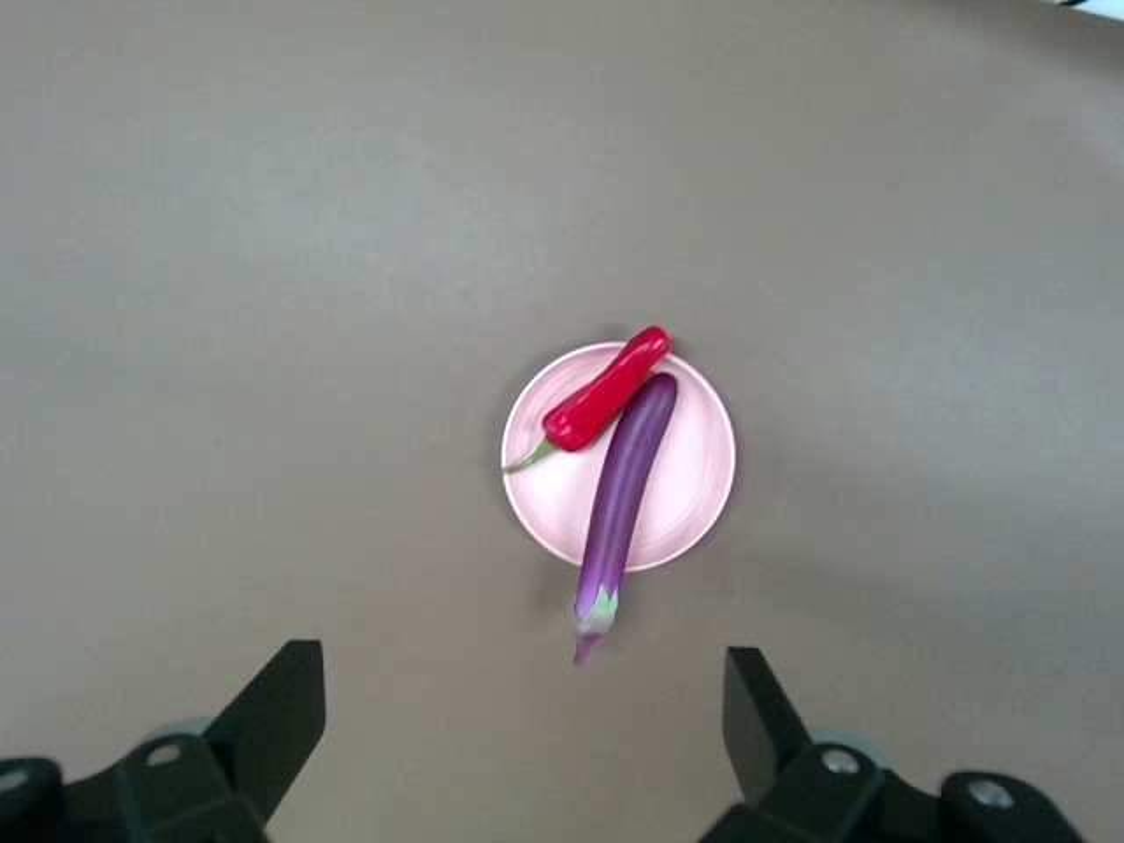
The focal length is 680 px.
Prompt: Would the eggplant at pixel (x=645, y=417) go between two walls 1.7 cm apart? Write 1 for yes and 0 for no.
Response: 0

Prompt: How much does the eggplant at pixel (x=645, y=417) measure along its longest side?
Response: Approx. 25.8 cm.

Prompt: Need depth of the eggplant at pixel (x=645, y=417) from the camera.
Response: Approx. 55.8 cm.

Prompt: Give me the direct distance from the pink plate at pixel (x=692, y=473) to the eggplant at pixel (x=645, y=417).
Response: Approx. 7.9 cm.

